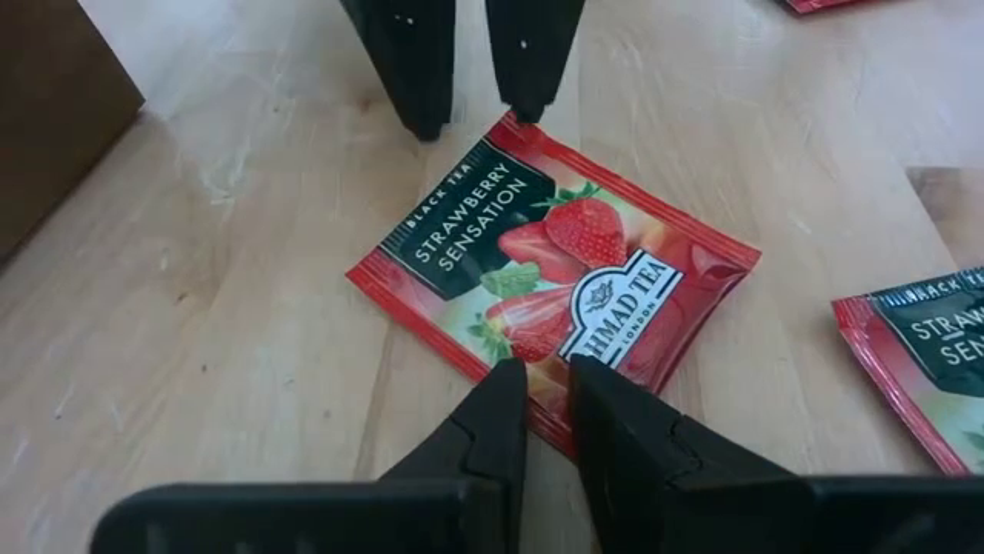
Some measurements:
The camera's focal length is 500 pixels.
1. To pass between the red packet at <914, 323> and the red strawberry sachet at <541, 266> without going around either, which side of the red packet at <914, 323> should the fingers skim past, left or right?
Left
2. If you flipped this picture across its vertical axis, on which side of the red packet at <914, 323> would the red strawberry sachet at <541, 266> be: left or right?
Right
